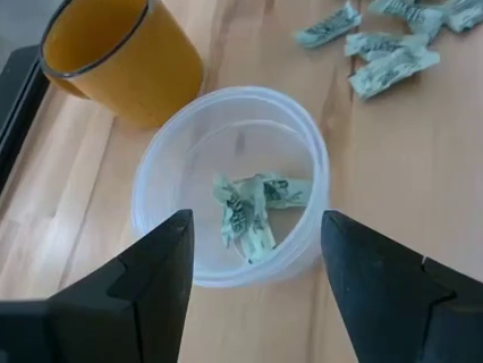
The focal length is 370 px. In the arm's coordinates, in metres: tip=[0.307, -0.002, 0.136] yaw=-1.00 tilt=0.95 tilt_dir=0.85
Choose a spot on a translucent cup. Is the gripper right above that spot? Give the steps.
Translucent cup: at (232, 183)
Spot straight below the gripper: (326, 305)
Gap right in the image ≈ -0.050 m
Gap up in the image ≈ 0.080 m
Image right, in the arm's axes = (cos(yaw), sin(yaw)) = (cos(-1.00), sin(-1.00)) = (0.540, -0.841)
Image up, in the arm's axes = (-sin(yaw), cos(yaw)) = (0.841, 0.540)
Move = gap right * image right + gap up * image up = -0.050 * (0.540, -0.841) + 0.080 * (0.841, 0.540) = (0.040, 0.085) m
Target = tip + move = (0.307, -0.002) + (0.040, 0.085) = (0.347, 0.083) m
Length of the move = sqrt(0.040^2 + 0.085^2) = 0.094 m
Lined up (within 0.02 m)? 0.094 >= 0.02, so no
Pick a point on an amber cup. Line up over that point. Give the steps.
Amber cup: at (123, 45)
Spot straight below the gripper: (326, 305)
Gap right in the image ≈ -0.103 m
Gap up in the image ≈ 0.160 m
Image right, in the arm's axes = (cos(yaw), sin(yaw)) = (cos(-1.00), sin(-1.00)) = (0.540, -0.841)
Image up, in the arm's axes = (-sin(yaw), cos(yaw)) = (0.841, 0.540)
Move = gap right * image right + gap up * image up = -0.103 * (0.540, -0.841) + 0.160 * (0.841, 0.540) = (0.079, 0.173) m
Target = tip + move = (0.307, -0.002) + (0.079, 0.173) = (0.386, 0.171) m
Length of the move = sqrt(0.079^2 + 0.173^2) = 0.190 m
Lined up before moving (within 0.02 m)? 0.190 >= 0.02, so no
